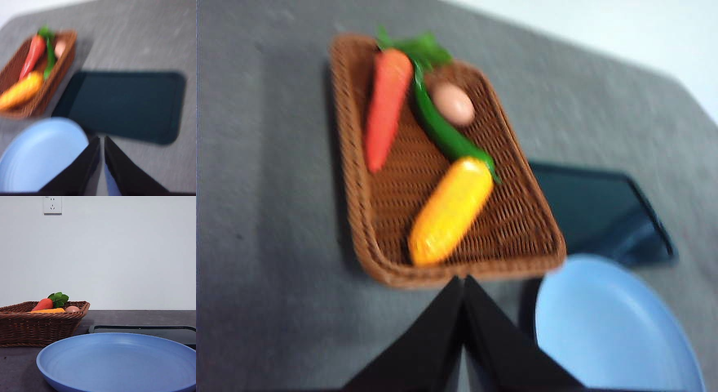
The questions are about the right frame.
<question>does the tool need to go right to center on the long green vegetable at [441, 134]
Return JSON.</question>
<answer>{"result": false}</answer>
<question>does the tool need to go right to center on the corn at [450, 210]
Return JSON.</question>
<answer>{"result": false}</answer>
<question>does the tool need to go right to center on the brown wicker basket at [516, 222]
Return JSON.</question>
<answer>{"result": true}</answer>
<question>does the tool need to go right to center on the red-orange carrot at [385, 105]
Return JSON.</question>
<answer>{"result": false}</answer>
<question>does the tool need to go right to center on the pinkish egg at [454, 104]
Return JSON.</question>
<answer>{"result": false}</answer>
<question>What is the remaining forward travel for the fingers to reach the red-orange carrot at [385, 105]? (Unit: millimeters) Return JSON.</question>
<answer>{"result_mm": 287}</answer>
